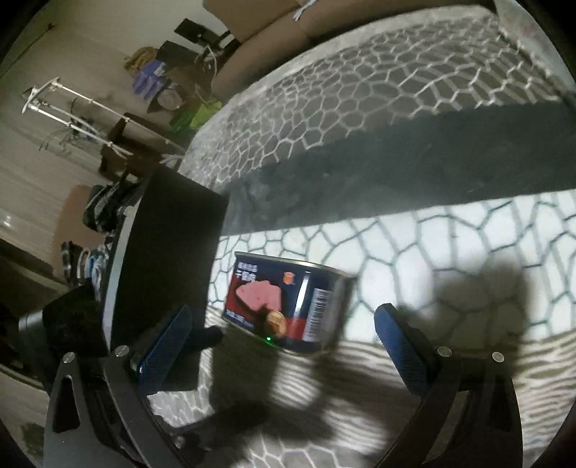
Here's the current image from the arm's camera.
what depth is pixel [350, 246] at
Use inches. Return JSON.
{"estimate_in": 7}
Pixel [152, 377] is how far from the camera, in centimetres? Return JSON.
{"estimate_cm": 6}
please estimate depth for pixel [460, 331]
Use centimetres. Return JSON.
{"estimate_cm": 9}
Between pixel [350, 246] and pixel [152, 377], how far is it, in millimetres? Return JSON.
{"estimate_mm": 154}
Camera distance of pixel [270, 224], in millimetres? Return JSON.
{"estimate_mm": 235}
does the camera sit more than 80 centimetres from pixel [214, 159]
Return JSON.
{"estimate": false}
